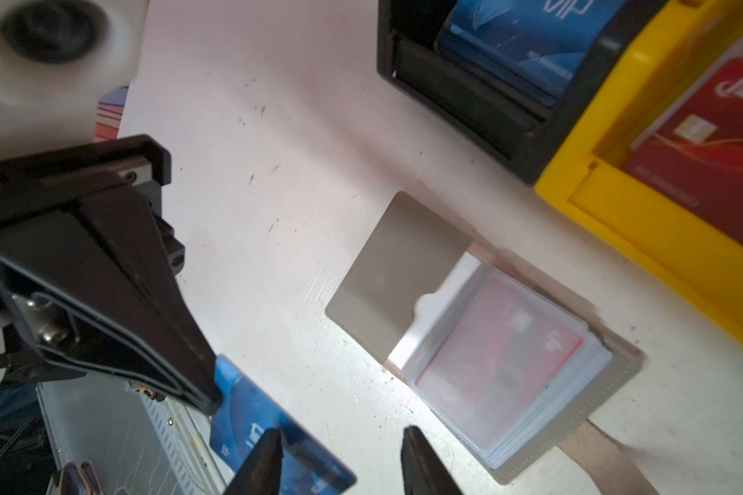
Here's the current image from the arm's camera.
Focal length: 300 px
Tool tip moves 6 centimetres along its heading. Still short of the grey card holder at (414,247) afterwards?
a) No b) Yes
b) Yes
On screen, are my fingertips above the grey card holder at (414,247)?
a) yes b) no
b) no
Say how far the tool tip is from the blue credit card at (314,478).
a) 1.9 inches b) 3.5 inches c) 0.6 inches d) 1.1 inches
c) 0.6 inches
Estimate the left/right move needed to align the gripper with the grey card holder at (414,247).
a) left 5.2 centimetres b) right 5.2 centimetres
b) right 5.2 centimetres
